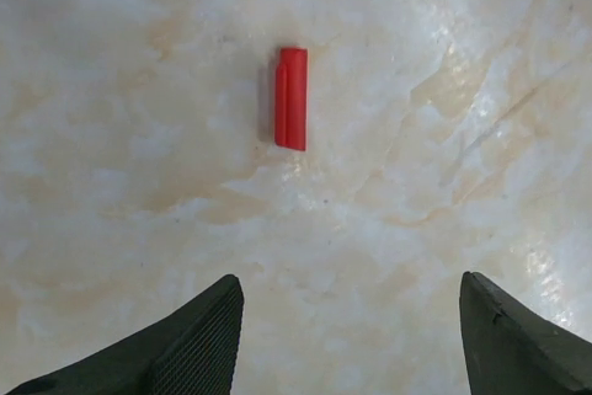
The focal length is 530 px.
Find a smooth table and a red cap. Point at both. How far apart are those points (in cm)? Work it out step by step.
Smooth table: at (6, 107), depth ~ 19.0 cm
Red cap: at (291, 97), depth ~ 21.4 cm
Difference in the image plane ~ 10.1 cm
Depth difference = 21.4 - 19.0 = 2.4 cm
Distance = sqrt(difference in the image plane**2 + depth difference**2) = sqrt(10.1**2 + 2.4**2) = 10.4 cm
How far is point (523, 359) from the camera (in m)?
0.093
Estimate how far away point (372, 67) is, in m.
0.228
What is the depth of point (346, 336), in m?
0.269
